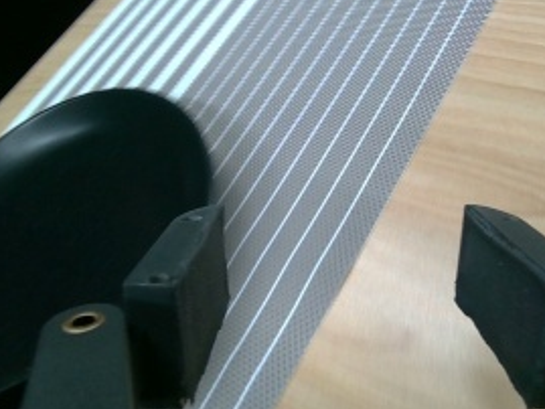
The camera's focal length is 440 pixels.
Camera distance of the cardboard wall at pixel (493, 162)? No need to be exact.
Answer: no cardboard wall visible
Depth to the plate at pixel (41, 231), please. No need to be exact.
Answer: 10 inches
